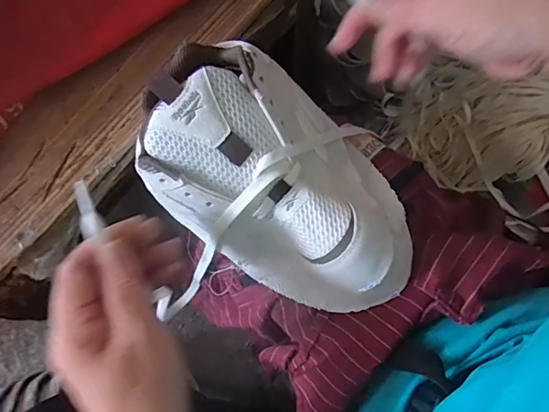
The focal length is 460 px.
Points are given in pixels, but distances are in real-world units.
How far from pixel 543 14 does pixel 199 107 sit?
0.208m

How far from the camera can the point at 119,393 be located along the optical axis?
24.0 centimetres

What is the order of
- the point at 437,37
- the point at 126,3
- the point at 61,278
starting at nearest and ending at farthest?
the point at 61,278
the point at 437,37
the point at 126,3

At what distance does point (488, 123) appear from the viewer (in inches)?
26.18

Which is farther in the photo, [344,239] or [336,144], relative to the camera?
[336,144]

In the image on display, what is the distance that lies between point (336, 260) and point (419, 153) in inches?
18.63

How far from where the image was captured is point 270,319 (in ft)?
1.278

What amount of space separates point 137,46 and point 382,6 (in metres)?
0.198

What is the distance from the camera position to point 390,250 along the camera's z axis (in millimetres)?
323

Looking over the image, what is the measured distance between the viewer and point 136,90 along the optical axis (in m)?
0.369

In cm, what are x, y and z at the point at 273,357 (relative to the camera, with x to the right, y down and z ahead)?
(0.0, 13.4, 40.4)

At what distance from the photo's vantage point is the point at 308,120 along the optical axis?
1.107ft

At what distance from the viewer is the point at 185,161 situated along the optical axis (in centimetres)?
30.5

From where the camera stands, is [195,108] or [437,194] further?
[437,194]

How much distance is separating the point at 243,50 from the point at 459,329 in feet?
0.816

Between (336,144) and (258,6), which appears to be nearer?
(336,144)

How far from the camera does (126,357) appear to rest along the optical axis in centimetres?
24.2

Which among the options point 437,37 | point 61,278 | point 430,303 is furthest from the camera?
point 430,303

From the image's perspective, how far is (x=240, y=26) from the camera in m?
0.385

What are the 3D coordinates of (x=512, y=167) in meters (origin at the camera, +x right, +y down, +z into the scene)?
(0.359, -0.057, 0.688)

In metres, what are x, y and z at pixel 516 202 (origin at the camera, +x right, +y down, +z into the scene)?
(0.371, -0.006, 0.699)

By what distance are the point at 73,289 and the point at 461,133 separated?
1.985ft

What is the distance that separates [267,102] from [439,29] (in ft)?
0.390
